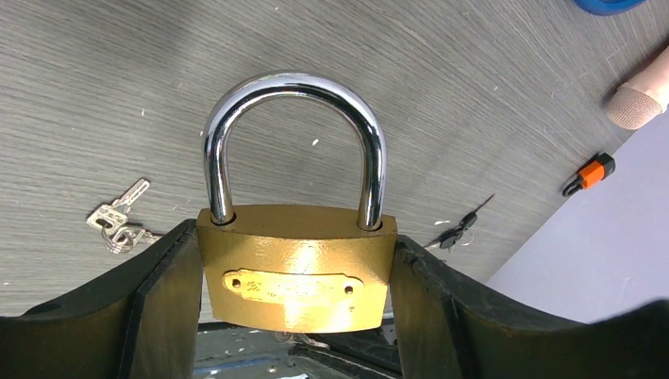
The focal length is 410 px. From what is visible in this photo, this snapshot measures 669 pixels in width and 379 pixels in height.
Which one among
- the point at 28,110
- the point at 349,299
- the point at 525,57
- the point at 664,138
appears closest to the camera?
the point at 349,299

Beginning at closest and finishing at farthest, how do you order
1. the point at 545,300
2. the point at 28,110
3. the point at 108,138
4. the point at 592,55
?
the point at 28,110 < the point at 108,138 < the point at 592,55 < the point at 545,300

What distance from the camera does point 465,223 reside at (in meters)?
0.488

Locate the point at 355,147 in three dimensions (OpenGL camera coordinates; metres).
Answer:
(0.015, 0.031, -0.305)

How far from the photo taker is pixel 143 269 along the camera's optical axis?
99 millimetres

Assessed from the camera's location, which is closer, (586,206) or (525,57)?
(525,57)

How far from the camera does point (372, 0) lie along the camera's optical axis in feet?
0.762

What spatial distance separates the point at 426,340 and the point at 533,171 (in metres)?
0.459

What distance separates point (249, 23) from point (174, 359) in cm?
16.3

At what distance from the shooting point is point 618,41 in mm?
408

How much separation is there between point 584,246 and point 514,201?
207 mm

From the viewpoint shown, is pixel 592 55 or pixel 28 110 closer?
pixel 28 110

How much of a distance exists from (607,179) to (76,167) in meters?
0.701

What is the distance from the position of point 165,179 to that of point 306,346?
0.411 ft

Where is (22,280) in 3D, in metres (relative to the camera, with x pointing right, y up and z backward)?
(-0.182, -0.053, -0.225)

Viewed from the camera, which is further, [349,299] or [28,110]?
[28,110]

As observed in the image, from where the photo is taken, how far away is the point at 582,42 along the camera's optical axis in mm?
376

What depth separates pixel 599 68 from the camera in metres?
0.423

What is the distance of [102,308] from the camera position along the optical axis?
0.231 feet

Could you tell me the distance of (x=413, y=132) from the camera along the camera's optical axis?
331 mm

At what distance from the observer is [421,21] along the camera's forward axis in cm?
26.1

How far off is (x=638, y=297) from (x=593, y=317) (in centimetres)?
6.4

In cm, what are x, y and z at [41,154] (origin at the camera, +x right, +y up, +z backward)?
(-14.1, 1.7, -18.8)
